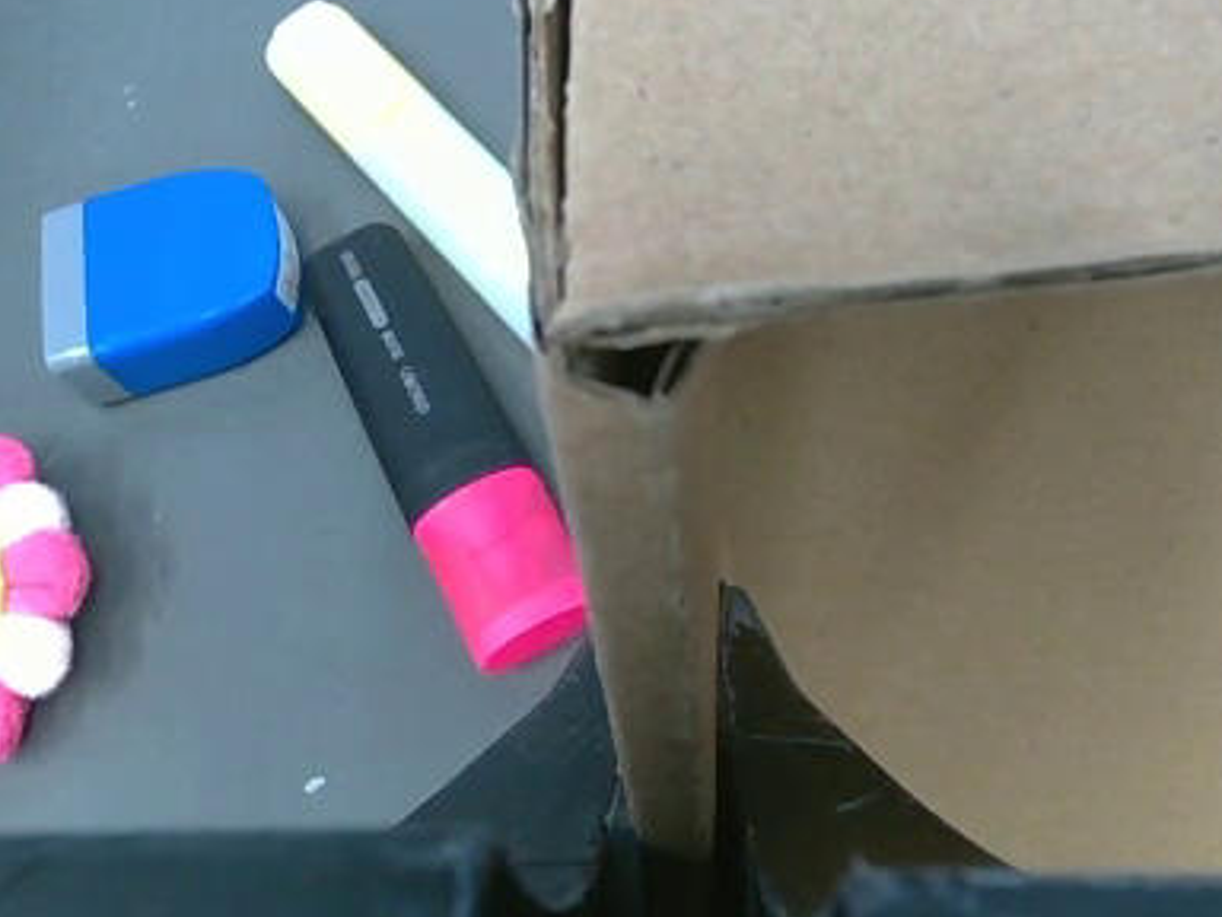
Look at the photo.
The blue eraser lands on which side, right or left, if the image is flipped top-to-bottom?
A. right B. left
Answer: B
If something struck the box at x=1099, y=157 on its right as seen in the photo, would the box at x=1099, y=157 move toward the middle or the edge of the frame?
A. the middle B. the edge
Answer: A
